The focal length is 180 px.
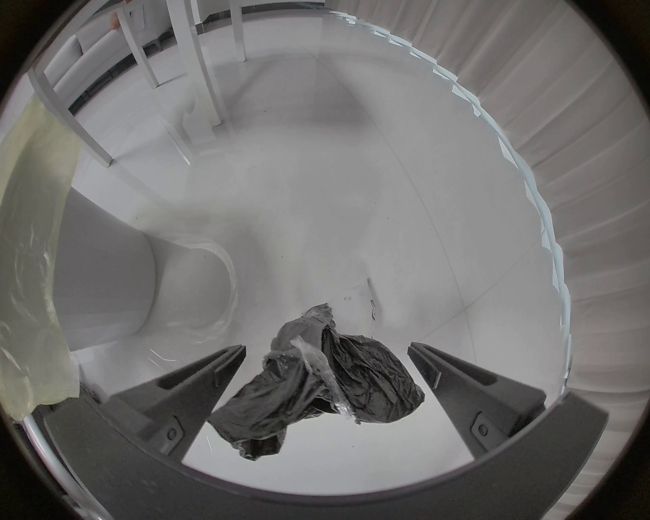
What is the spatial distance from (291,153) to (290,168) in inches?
1.36

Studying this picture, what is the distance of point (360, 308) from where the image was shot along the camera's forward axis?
0.770ft

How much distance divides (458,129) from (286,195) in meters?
0.567

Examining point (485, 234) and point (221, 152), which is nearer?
point (221, 152)

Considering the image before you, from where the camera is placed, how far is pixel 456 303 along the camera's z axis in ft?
0.842

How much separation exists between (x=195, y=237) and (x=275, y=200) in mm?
131

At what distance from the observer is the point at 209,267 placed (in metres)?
0.217

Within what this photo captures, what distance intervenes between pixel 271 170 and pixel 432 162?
1.078 ft

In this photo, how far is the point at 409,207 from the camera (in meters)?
0.277

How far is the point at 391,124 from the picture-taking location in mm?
319

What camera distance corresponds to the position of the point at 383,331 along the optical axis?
0.764 ft

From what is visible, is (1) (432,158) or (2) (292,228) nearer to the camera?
(2) (292,228)

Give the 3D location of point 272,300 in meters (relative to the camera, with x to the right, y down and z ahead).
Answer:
(-0.068, 0.051, 0.222)

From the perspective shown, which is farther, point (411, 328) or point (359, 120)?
point (359, 120)

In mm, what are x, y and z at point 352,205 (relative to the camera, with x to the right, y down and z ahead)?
(44, -86, 263)

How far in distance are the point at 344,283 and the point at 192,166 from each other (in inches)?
12.88

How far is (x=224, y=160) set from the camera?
250 mm

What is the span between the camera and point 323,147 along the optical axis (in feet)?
0.914

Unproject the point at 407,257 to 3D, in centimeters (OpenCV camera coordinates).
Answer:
(12.9, -0.6, 25.8)

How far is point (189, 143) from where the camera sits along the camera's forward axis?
249 mm

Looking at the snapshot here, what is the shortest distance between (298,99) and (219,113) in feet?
0.576
